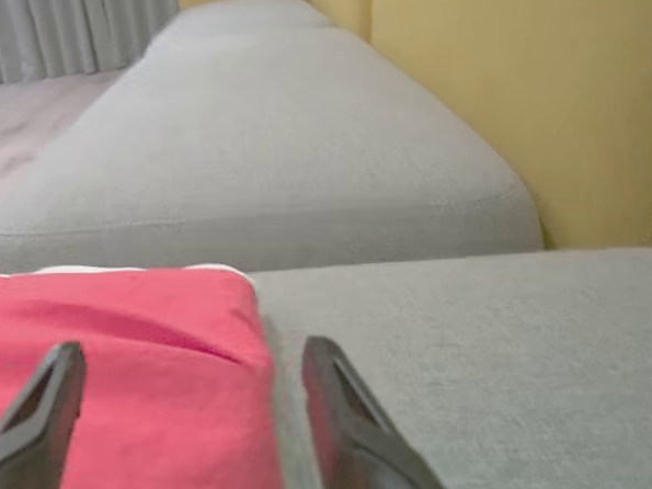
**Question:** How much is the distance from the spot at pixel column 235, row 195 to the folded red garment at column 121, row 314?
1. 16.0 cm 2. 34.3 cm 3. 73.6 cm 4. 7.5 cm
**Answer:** 2.

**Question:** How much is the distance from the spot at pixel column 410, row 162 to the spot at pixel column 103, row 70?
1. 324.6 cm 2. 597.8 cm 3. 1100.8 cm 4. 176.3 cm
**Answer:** 1.

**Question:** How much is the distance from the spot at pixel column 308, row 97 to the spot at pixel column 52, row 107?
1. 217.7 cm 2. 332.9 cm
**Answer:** 1.

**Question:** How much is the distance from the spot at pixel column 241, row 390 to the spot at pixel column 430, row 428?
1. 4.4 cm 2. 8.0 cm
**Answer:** 2.

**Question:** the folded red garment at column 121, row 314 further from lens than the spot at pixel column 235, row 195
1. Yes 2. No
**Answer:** 2.

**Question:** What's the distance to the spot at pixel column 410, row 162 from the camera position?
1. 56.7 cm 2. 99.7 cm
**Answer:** 1.

